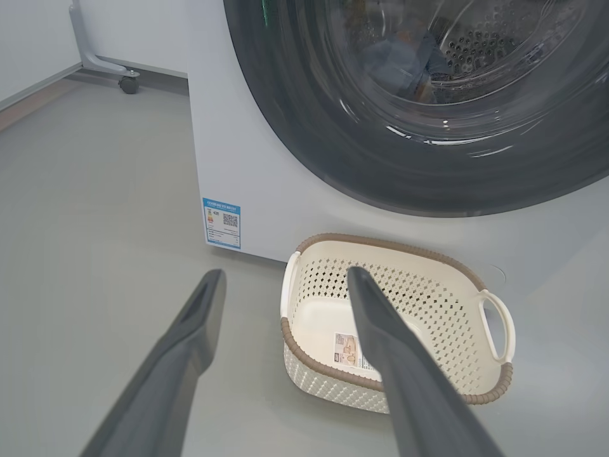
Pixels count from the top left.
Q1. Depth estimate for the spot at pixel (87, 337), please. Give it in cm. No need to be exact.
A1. 43 cm

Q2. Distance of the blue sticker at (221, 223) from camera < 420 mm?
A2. No

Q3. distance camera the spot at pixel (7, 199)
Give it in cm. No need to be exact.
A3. 56 cm

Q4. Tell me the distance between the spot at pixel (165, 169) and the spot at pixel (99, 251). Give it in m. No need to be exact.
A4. 0.24 m

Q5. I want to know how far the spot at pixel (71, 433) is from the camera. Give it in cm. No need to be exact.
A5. 36 cm

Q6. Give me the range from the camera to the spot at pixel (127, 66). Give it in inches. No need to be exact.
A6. 35 in

